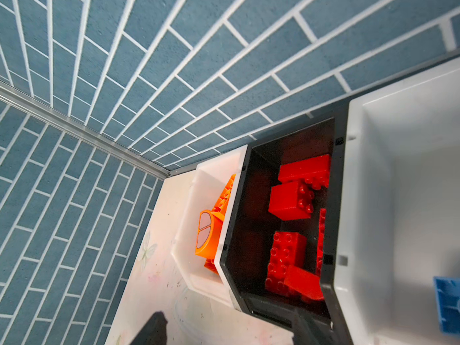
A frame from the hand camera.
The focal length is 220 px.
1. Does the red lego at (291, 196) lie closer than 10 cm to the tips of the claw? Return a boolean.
false
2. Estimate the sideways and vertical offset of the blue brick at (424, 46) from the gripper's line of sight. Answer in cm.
You'd go 19 cm to the right and 11 cm up.
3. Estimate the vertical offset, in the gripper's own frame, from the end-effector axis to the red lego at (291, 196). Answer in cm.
The TCP, moving up or down in the gripper's frame to center on the red lego at (291, 196), needs to go 3 cm down.
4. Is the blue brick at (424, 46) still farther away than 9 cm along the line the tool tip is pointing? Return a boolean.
true
